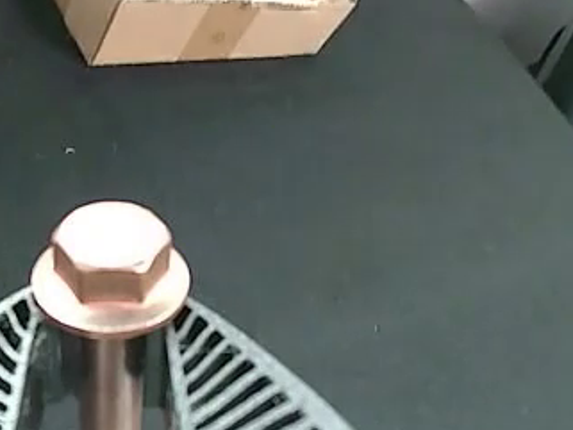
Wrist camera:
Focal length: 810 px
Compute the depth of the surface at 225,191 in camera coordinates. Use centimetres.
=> 42.7 cm
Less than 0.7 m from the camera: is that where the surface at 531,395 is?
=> Yep
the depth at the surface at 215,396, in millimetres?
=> 97 mm
